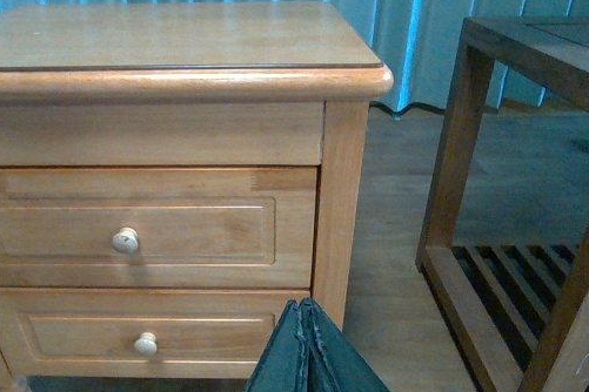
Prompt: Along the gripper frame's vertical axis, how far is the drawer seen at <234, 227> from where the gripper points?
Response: Down: 0.178m.

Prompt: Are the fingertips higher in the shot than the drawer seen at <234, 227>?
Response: No.

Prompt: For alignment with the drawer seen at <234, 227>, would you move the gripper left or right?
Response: Left.

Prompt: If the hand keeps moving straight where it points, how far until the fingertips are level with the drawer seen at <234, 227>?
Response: About 0.312m.

